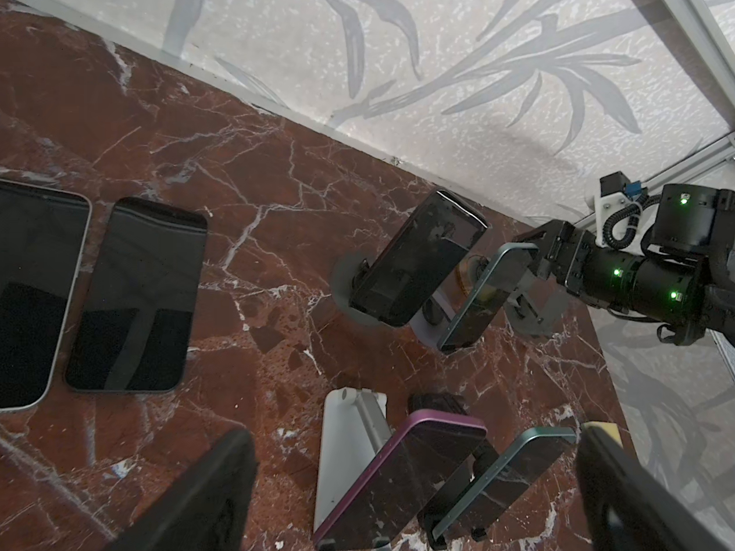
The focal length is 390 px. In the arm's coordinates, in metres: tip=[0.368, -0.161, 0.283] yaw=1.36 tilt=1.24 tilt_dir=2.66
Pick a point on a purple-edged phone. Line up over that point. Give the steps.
Purple-edged phone: pixel (436, 438)
Where the gripper would land: (158, 530)
Error right in the image ~ 0.128 m
Error up in the image ~ 0.044 m
Image right, in the arm's axes = (cos(yaw), sin(yaw)) = (cos(1.36), sin(1.36)) = (0.209, 0.978)
Image up, in the arm's axes = (-sin(yaw), cos(yaw)) = (-0.978, 0.209)
Move = error right * image right + error up * image up = 0.128 * (0.209, 0.978) + 0.044 * (-0.978, 0.209) = (-0.016, 0.134) m
Target = tip + move = (0.368, -0.161) + (-0.016, 0.134) = (0.352, -0.027) m
Distance to move = sqrt((-0.016)**2 + 0.134**2) = 0.135 m
Already lined up (within 0.02 m)? 0.135 >= 0.02, so no
